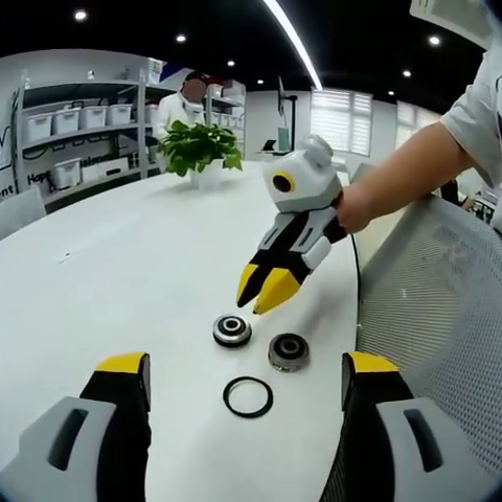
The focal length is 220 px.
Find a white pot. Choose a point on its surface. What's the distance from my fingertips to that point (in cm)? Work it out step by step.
Where the fingertips would meet: pixel (261, 359), depth ≈ 11.6 cm
White pot: pixel (205, 180), depth ≈ 88.1 cm
Forward = object depth - fingertip depth = 88.1 - 11.6 = 76.5 cm
Right of the fingertips ≈ -21.3 cm
Down from the fingertips ≈ -37.4 cm
Straight-line distance = sqrt(forward^2 + right^2 + down^2) = sqrt(76.5^2 + (-21.3)^2 + (-37.4)^2) = 87.8 cm
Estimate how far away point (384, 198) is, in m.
0.257
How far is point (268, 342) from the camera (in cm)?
24.0
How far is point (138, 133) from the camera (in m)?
1.970
